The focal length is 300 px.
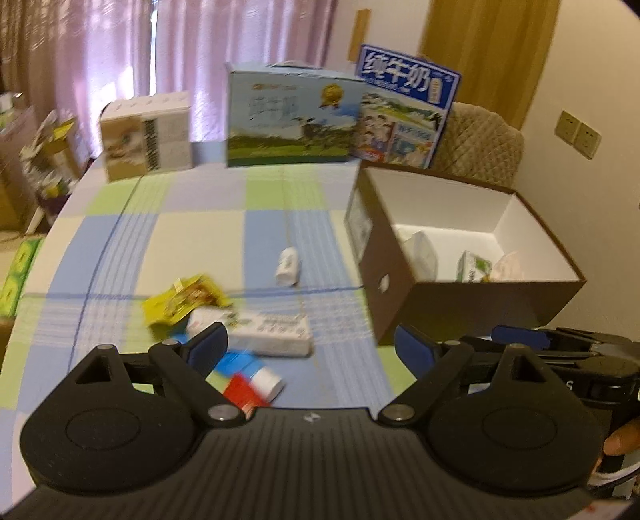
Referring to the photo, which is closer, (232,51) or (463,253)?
(463,253)

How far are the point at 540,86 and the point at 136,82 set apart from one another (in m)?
1.703

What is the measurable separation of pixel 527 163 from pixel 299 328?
3.273 feet

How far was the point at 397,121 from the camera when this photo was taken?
61.5cm

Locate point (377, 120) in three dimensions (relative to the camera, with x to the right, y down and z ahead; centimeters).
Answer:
(15.1, -31.1, 63.0)

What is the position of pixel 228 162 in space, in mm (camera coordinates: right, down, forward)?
(-169, -187, 568)

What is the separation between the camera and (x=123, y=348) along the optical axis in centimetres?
27.8

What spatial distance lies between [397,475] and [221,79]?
5.153ft

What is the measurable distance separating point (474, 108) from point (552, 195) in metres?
0.393

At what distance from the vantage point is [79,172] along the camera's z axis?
0.798 metres

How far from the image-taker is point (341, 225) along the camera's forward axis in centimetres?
50.1

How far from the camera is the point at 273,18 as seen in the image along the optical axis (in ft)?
3.489

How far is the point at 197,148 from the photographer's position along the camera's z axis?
624 millimetres

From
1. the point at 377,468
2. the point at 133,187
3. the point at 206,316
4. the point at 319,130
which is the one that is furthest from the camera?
the point at 319,130

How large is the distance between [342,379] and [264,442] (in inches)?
10.87

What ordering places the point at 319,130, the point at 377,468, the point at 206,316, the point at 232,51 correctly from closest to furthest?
1. the point at 377,468
2. the point at 206,316
3. the point at 319,130
4. the point at 232,51

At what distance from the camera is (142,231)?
41.3 centimetres

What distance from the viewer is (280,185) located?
561mm

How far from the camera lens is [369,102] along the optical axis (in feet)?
1.997

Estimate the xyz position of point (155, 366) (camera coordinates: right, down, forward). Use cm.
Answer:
(-4.9, 3.5, 8.0)

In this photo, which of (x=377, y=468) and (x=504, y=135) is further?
(x=504, y=135)

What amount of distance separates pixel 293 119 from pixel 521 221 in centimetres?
49.5

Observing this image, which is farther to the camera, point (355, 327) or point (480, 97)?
point (480, 97)
